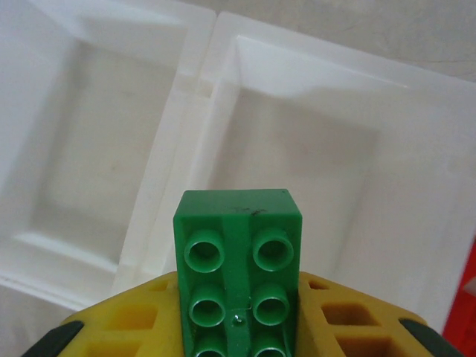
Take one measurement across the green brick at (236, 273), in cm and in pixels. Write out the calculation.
Physical span ≈ 3.1 cm
Edges: (178, 273), (298, 273)
Span in the image = 298 - 178 = 120 px
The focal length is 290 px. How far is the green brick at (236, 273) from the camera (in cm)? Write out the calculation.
Distance from the camera = focal length × physical span / span in the image = 290 × 3.1 / 120 = 7.5 cm
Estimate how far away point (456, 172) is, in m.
0.12
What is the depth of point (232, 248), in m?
0.07
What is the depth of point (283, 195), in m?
0.08
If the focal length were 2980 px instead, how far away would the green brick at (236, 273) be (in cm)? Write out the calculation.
Distance from the camera = focal length × physical span / span in the image = 2980 × 3.1 / 120 = 77.0 cm
